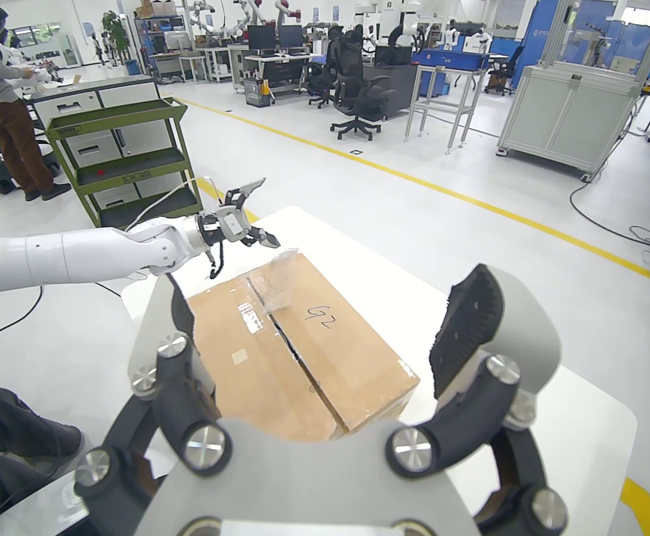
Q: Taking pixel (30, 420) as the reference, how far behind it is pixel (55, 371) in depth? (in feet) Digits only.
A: 1.3
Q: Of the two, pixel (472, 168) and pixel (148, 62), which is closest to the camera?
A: pixel (472, 168)
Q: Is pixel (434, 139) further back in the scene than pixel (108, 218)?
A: yes
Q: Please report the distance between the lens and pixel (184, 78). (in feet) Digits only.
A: 18.1
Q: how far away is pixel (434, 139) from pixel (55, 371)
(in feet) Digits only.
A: 13.1
